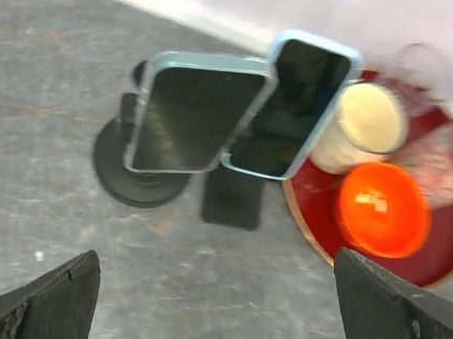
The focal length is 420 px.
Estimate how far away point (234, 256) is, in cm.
47.4
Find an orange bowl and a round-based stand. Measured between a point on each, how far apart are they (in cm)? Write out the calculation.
Orange bowl: pixel (382, 209), depth: about 50.1 cm
Round-based stand: pixel (136, 190), depth: about 44.5 cm
Offset across the image: about 28.5 cm
Depth offset = 50.1 - 44.5 = 5.6 cm
Total distance = sqrt(offset across the image^2 + depth offset^2) = sqrt(28.5^2 + 5.6^2) = 29.0 cm
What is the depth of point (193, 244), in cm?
46.4
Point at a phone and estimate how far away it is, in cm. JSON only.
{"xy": [316, 66], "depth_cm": 34.0}
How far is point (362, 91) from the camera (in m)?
0.477
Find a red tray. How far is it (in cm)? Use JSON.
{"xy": [312, 191], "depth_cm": 51.3}
